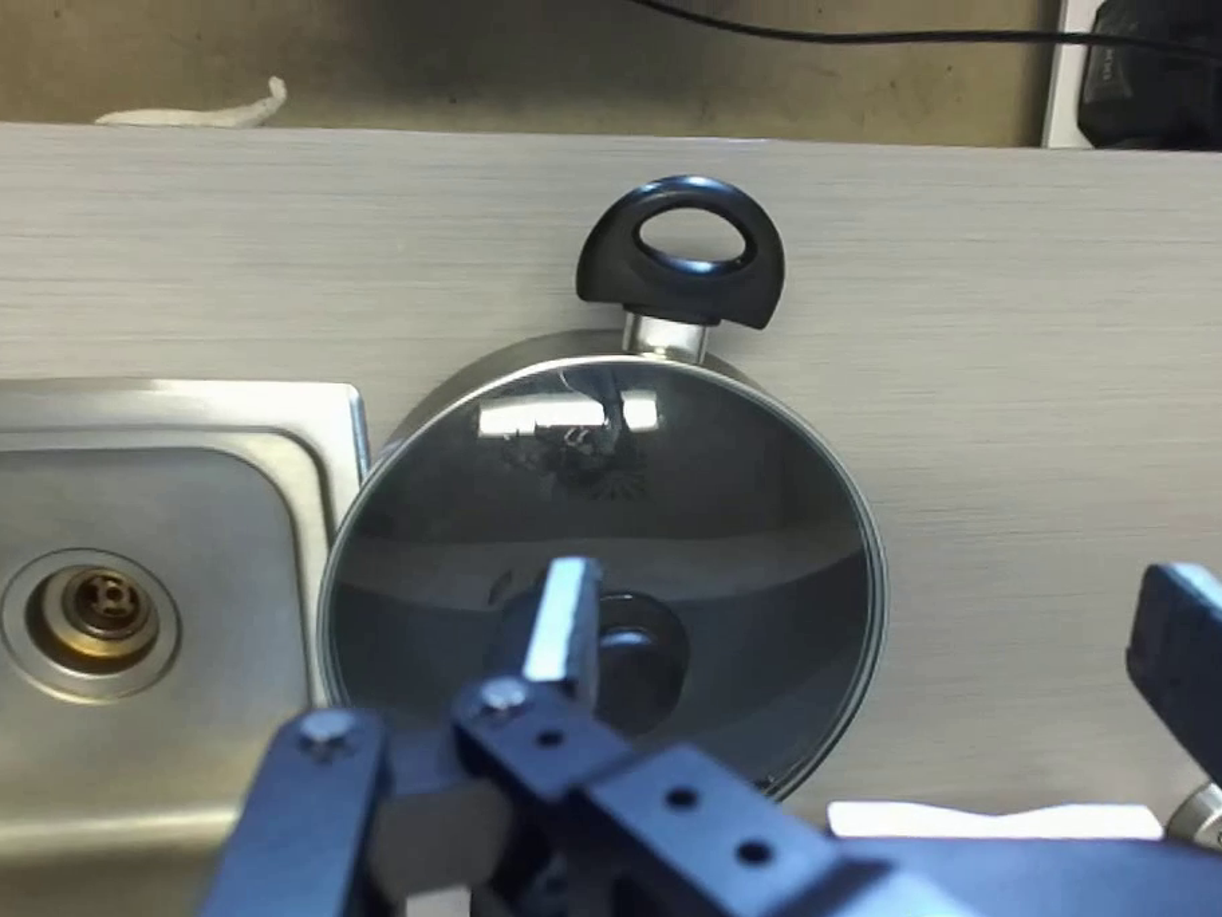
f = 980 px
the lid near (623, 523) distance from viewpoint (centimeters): 44.1
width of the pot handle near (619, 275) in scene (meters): 0.078
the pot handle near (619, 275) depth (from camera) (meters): 0.393
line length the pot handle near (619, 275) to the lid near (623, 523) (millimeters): 112
